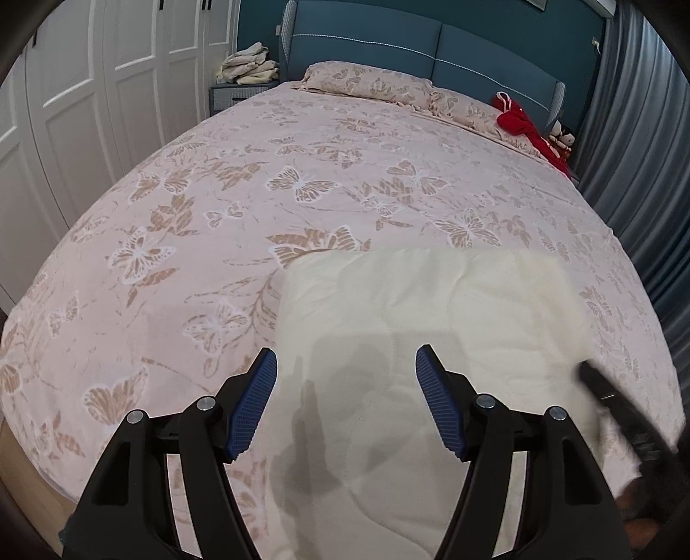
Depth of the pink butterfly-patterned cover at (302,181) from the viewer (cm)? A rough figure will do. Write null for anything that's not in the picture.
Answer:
48
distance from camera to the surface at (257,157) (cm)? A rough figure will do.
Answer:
52
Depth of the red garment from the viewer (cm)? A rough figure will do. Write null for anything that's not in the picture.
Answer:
103
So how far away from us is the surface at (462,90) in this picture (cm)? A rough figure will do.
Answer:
121
